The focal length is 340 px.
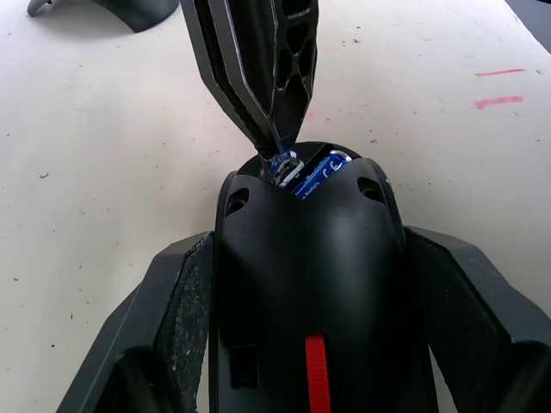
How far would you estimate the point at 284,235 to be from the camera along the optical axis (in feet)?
0.296

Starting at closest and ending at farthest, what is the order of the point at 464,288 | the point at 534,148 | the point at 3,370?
the point at 464,288 → the point at 3,370 → the point at 534,148

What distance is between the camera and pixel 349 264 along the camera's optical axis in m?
0.084

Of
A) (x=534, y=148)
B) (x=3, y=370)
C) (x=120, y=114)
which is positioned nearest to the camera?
(x=3, y=370)

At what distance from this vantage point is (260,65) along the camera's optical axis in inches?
3.27

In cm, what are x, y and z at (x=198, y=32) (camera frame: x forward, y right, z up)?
(8.2, -1.9, 4.3)

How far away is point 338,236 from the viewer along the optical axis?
0.088 m

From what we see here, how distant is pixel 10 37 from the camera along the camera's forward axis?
0.226m

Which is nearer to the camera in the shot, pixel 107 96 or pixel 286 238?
pixel 286 238

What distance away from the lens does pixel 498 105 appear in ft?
0.486

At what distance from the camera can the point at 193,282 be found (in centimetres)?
7.5

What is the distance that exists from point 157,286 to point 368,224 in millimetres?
56

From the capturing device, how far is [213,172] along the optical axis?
0.142 metres

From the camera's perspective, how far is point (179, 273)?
0.067 m

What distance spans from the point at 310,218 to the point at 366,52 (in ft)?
0.414

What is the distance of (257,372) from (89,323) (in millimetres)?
68

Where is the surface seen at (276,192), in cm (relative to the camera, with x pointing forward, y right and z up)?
(9.8, 0.0, 0.4)

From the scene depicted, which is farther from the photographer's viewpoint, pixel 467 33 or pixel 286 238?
pixel 467 33

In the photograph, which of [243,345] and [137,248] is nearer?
[243,345]

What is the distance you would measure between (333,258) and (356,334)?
0.018 meters

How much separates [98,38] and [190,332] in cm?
21.8

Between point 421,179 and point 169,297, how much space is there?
0.347ft

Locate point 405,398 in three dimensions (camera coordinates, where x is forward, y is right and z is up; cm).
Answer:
(7.3, 2.8, -4.2)
